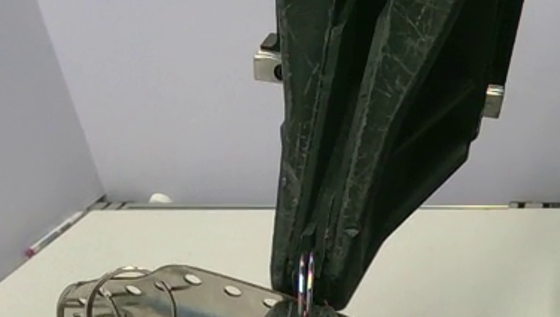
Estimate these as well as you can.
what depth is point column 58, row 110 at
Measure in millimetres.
1005 mm
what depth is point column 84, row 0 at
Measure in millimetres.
951 mm
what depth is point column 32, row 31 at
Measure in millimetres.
965 mm
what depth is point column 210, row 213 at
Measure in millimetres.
903 mm
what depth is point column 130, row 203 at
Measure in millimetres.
1053 mm
